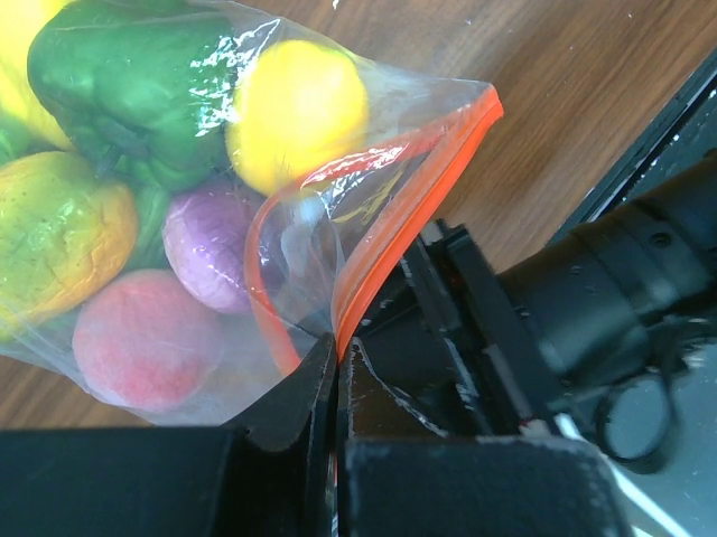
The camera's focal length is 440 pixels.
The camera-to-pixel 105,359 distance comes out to 0.219 m.
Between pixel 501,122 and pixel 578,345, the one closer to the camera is pixel 578,345.
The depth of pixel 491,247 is 0.331 m.
